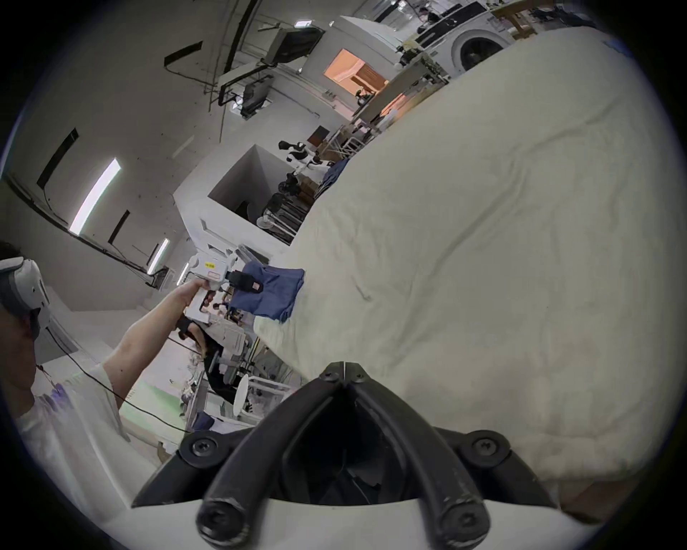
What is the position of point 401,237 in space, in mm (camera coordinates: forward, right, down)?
(295, 87, -57)

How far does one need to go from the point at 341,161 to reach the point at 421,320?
124.7cm

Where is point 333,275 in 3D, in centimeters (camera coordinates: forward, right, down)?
(43.6, -2.1, 0.1)

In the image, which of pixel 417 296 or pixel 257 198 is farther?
pixel 257 198

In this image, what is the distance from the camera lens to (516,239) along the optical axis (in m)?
0.14

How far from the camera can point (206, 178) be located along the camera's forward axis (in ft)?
11.64

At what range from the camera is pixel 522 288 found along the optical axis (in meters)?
0.12

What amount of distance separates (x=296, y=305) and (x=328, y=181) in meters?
0.84

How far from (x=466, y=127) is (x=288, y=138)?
5706mm

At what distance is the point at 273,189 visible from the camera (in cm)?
549.8

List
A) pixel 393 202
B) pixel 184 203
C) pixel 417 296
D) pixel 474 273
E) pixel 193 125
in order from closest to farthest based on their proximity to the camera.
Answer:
pixel 474 273, pixel 417 296, pixel 393 202, pixel 184 203, pixel 193 125

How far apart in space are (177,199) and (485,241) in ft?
17.49

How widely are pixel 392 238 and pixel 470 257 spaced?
0.15 m

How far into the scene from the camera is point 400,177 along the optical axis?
0.41m

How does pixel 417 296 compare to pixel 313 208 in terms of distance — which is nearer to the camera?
pixel 417 296

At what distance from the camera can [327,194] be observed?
3.407 feet

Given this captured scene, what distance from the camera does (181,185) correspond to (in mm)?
3274

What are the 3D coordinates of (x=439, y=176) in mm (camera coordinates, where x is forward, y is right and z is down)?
(288, 158, -164)

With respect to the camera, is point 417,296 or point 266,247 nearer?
point 417,296

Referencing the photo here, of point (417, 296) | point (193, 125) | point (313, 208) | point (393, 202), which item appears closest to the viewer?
point (417, 296)

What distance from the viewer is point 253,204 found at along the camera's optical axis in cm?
609.2

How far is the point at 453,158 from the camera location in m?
0.28

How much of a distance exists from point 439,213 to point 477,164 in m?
0.10
